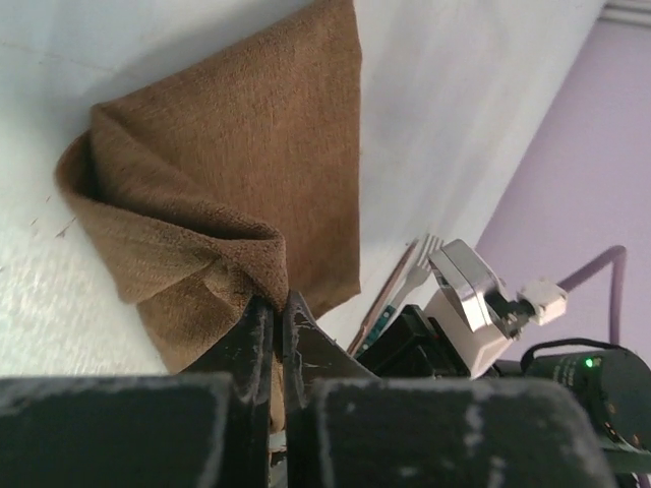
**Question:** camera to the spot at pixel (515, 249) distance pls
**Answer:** about 0.826 m

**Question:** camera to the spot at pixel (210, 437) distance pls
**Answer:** about 0.031 m

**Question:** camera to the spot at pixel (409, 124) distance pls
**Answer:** about 0.361 m

